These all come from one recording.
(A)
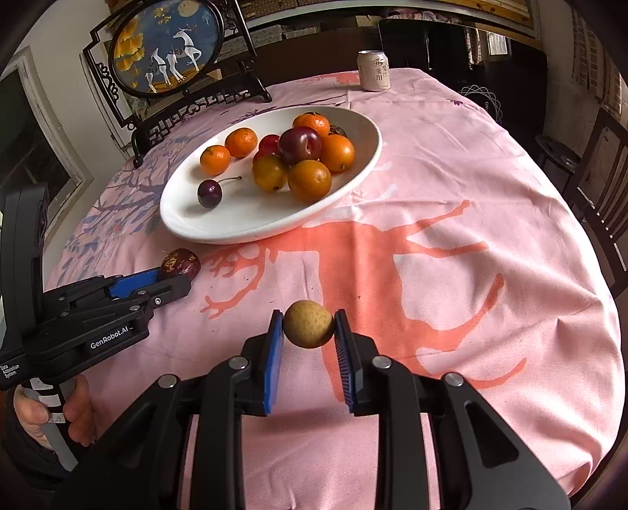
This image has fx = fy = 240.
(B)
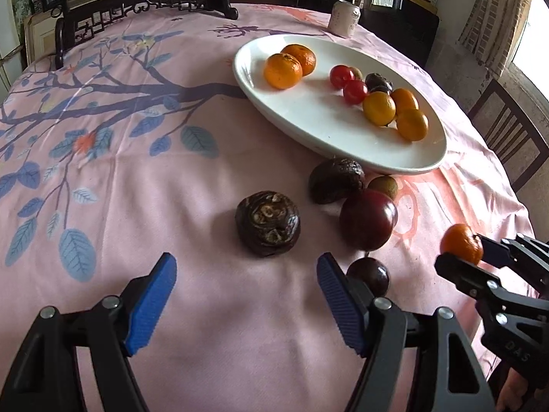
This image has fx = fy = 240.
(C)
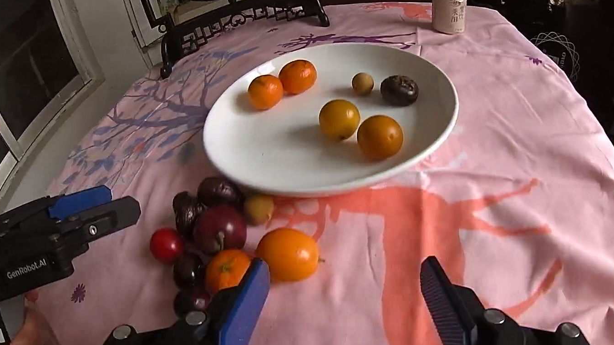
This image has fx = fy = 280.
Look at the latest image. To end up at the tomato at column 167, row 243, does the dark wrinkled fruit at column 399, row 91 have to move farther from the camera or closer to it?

closer

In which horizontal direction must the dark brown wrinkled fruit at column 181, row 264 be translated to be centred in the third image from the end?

right

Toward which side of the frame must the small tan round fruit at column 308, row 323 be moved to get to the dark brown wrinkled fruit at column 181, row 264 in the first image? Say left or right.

left

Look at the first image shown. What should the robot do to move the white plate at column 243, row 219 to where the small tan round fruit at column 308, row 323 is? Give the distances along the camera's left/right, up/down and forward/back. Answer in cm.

6.1 centimetres right, then 6.5 centimetres down, then 10.8 centimetres back

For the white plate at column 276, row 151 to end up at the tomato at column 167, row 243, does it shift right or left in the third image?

left

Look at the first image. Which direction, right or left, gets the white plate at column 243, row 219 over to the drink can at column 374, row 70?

right

